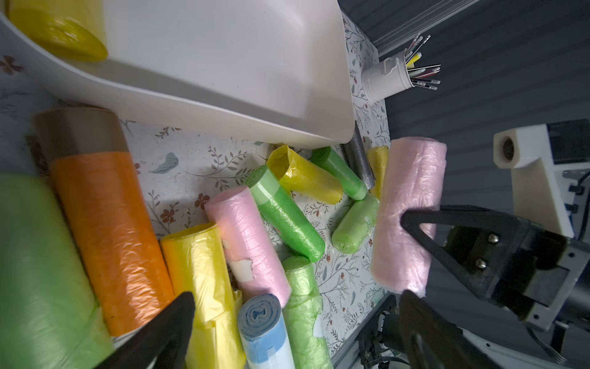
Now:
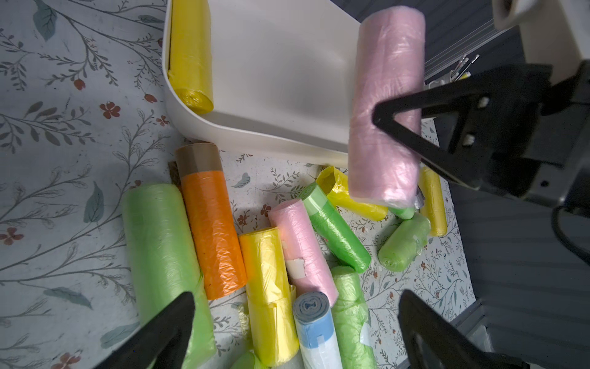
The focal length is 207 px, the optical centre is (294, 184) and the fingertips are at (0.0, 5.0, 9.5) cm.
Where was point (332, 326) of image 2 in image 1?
[284, 331]
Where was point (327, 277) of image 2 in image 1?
[279, 274]
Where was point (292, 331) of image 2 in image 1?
[236, 347]
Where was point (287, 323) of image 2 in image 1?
[230, 340]
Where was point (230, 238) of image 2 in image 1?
[144, 247]
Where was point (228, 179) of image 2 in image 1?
[142, 162]
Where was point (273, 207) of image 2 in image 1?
[211, 197]
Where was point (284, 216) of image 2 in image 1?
[225, 210]
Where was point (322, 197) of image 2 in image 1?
[274, 183]
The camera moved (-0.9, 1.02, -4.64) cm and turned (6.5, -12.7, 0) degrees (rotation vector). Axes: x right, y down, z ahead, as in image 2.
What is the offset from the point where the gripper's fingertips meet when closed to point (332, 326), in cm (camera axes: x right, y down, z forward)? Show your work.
In image 1: (284, 331)
Lens distortion: small
With the camera's turn undone = (284, 331) rotated by (-6.5, 12.7, 0) degrees = (332, 372)
Shift in y = 372 - 326 = 46 px
Pixels from centre = 372 - 184 = 188 px
Depth = (focal length * move down - pixels from centre * move ahead) / shift = (207 * 1.02 - 188 * (-4.64)) / 46 = (211.14 - (-872.32)) / 46 = 1083.46 / 46 = 23.6 cm
Right of the camera: about 4.3 cm
Down from the camera: about 15.2 cm
Offset = (right, down, depth) - fingertips = (4.3, 15.2, 23.6) - (0.0, 5.0, 9.5) = (4.3, 10.2, 14.1) cm
Between the fingers? no
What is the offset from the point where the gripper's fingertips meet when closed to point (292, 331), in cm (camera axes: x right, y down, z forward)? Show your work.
In image 1: (236, 347)
Lens distortion: small
With the camera's turn undone = (236, 347) rotated by (-6.5, 12.7, 0) degrees = (280, 381)
Shift in y = 381 - 331 = 50 px
Pixels from centre = 381 - 184 = 197 px
Depth = (focal length * move down - pixels from centre * move ahead) / shift = (207 * 1.02 - 197 * (-4.64)) / 50 = (211.14 - (-914.08)) / 50 = 1125.22 / 50 = 22.5 cm
Right of the camera: about -0.3 cm
Down from the camera: about 15.0 cm
Offset = (right, down, depth) - fingertips = (-0.3, 15.0, 22.5) - (0.0, 5.0, 9.5) = (-0.3, 10.0, 13.0) cm
Between the fingers? no
